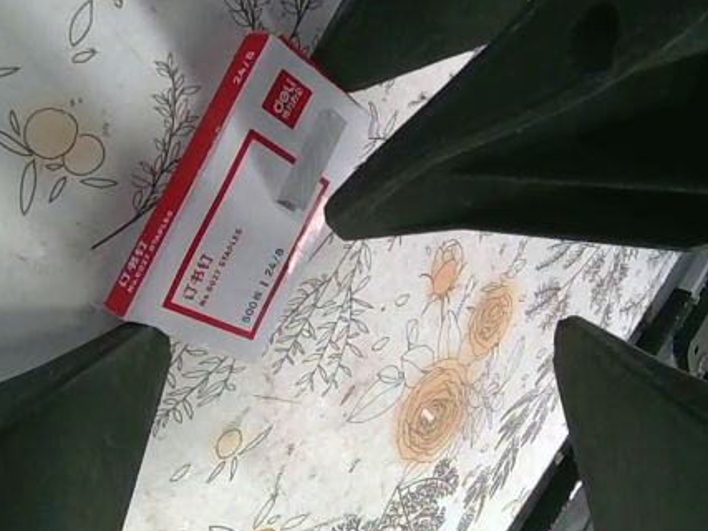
<question>If I'm looking through this camera, how far away is the red-printed box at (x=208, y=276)?
1) 6 inches
2) 10 inches</question>
<answer>1)</answer>
<question>Does the red-printed box lie left or right of the jaws?
1) left
2) right</question>
<answer>1)</answer>
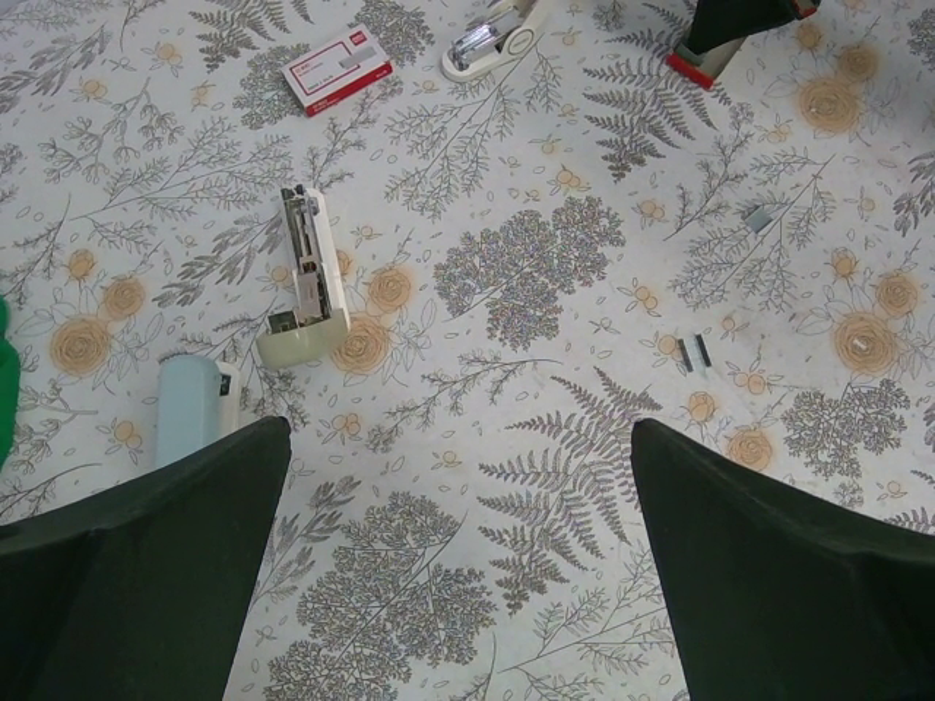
<question>If I'm looking through this camera, how far away is the white stapler at (x=307, y=332)?
1) 6 inches
2) 10 inches
3) 4 inches</question>
<answer>2)</answer>
<question>Does the white stapler at (x=307, y=332) lie left or right of the jaws?
1) right
2) left</question>
<answer>2)</answer>
